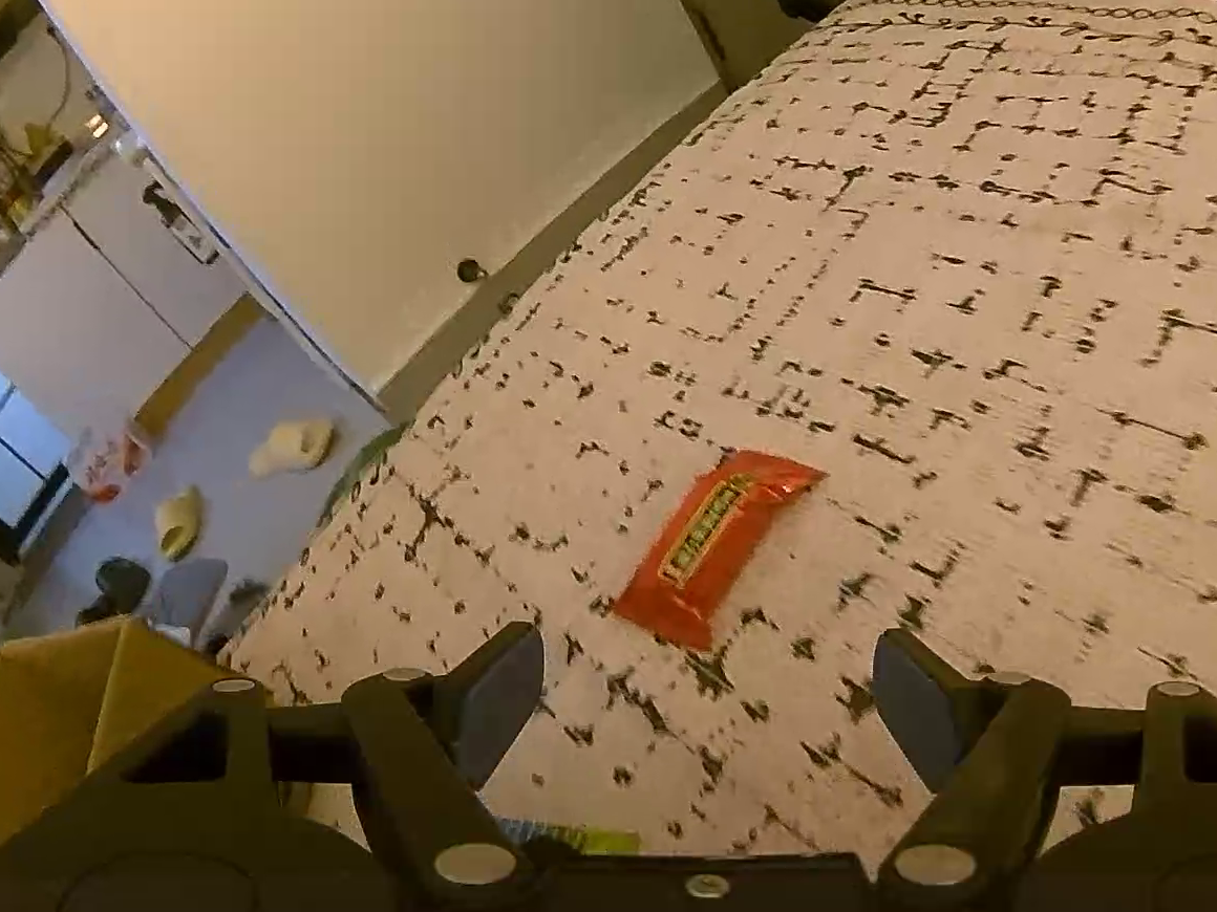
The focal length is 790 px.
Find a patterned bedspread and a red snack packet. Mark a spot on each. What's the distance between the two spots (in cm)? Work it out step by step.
Patterned bedspread: pixel (1125, 277), depth ≈ 21.1 cm
Red snack packet: pixel (723, 518), depth ≈ 21.6 cm
Difference in the image plane ≈ 14.2 cm
Depth difference = 21.6 − 21.1 = 0.5 cm
Distance = √(difference in the image plane² + depth difference²) = √(14.2² + 0.5²) = 14.2 cm
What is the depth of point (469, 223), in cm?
122.6
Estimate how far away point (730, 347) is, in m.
0.279
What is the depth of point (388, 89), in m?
1.050
